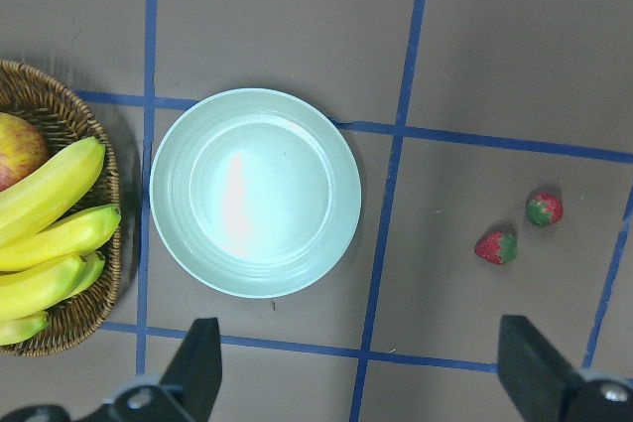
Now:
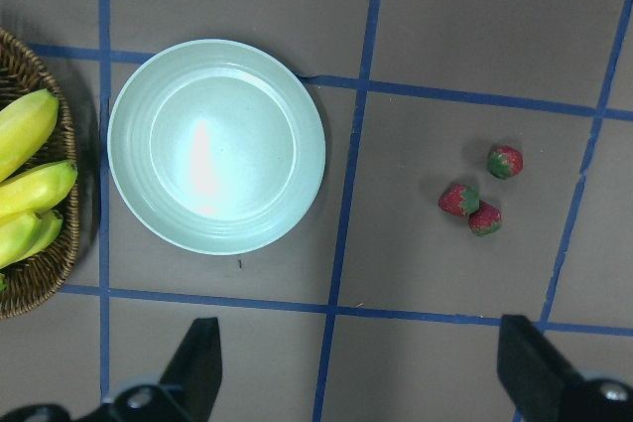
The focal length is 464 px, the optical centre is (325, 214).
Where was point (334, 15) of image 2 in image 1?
[372, 64]
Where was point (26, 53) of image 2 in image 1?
[76, 101]
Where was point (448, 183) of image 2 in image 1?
[486, 229]
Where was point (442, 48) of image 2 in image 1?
[479, 95]
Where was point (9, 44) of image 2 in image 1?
[60, 93]
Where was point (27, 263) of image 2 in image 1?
[69, 301]
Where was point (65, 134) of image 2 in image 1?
[110, 179]
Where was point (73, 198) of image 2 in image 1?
[116, 240]
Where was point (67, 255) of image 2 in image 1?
[108, 295]
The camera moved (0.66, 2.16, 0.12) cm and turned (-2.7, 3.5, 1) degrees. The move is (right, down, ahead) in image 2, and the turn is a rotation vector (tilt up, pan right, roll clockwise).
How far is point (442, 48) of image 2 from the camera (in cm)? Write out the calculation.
Match in image 1: (479, 95)
Lens distortion: small
Corrected for the turn = (479, 95) rotated by (2.7, -3.5, -1) degrees = (448, 71)
Disparity in y = 71 − 48 = 23 px
Pixels from centre = 71 − 214 = -143 px
Depth = (focal length × move down − pixels from centre × move ahead) / disparity = (464 × 2.16 − (-143) × 0.12) / 23 = (1002.24 − (-17.16)) / 23 = 1019.4 / 23 = 44.3 cm
